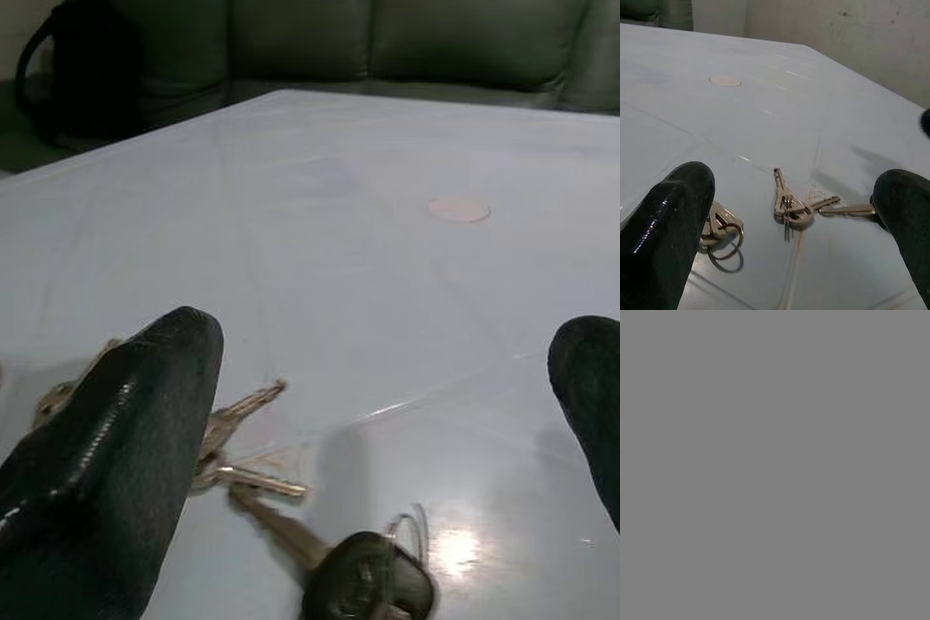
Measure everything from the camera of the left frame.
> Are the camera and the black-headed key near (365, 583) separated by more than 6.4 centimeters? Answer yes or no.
yes
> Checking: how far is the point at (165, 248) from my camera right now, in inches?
Roughly 14.6 inches from the viewpoint.
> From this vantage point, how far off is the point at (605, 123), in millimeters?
790 millimeters or so.
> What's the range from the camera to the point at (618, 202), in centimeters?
Depth: 42.8 centimeters.
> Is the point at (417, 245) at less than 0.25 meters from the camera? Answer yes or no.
no
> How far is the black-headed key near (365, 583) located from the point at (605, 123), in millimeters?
Looks like 859 millimeters.
